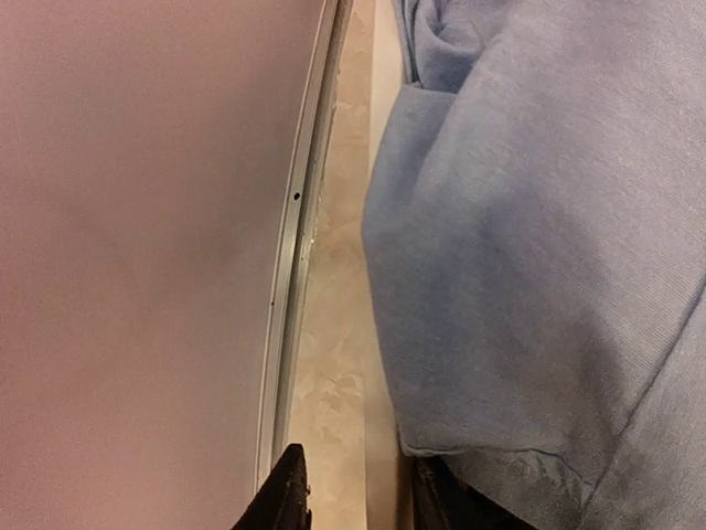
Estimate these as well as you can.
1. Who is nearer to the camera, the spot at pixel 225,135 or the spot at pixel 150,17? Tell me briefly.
The spot at pixel 150,17 sits closer.
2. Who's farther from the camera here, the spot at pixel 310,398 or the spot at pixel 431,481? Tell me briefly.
That's the spot at pixel 310,398.
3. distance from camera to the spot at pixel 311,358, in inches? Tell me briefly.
The camera is 7.4 inches from the spot at pixel 311,358.
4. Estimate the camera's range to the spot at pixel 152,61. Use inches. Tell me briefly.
About 5.5 inches from the camera.
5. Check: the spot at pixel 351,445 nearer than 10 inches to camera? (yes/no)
yes
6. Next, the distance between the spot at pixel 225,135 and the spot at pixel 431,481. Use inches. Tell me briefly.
Around 7.3 inches.
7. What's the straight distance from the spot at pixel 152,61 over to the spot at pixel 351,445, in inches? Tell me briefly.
Somewhere around 7.8 inches.
